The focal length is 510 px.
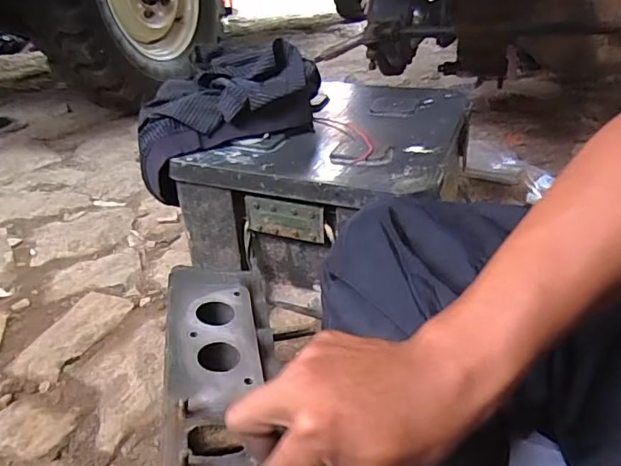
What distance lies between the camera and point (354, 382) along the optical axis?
276 millimetres

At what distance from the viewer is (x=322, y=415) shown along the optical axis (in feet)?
0.862

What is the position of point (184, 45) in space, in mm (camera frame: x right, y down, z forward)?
(-423, -627, 1699)

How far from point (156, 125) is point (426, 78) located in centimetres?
149.2

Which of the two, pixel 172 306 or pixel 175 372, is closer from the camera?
pixel 175 372

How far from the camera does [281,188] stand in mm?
641

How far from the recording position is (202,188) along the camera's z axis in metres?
0.694

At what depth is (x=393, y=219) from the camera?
0.479 m

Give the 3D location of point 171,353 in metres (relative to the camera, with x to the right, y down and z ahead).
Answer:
(-0.114, 0.099, 0.416)

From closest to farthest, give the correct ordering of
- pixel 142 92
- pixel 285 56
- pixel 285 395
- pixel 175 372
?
1. pixel 285 395
2. pixel 175 372
3. pixel 285 56
4. pixel 142 92

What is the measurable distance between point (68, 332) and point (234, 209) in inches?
11.61

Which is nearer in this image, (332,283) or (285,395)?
(285,395)

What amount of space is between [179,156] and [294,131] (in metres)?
0.170

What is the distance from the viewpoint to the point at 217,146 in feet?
2.334

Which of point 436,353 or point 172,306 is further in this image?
point 172,306

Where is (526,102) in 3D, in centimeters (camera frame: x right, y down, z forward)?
(61.5, -37.1, 148.3)

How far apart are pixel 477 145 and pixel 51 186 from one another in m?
1.016

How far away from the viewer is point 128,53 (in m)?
1.480

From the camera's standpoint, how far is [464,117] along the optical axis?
2.586 feet

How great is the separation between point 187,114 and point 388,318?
1.415ft

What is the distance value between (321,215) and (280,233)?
74mm

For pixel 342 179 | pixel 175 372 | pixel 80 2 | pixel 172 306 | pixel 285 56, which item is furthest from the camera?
pixel 80 2

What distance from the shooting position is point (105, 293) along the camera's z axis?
80.8 centimetres
